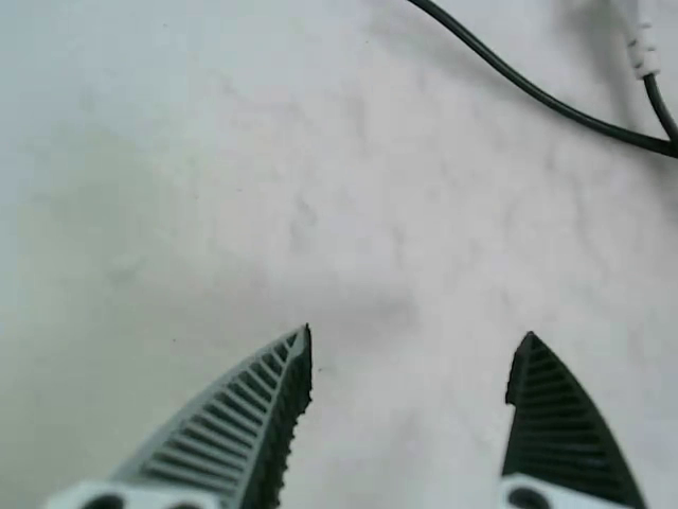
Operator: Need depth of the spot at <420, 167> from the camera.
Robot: Roughly 17.2cm
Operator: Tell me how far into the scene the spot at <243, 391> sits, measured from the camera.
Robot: Roughly 9.9cm
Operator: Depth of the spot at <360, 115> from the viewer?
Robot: Roughly 17.8cm
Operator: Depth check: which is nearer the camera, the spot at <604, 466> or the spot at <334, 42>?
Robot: The spot at <604, 466>
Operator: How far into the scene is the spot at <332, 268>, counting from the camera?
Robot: Roughly 17.3cm
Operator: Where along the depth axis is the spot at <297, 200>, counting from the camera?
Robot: Roughly 17.8cm
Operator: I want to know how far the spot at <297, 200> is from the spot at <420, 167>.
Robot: Roughly 4.7cm
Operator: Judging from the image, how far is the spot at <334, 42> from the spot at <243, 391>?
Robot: Roughly 13.8cm
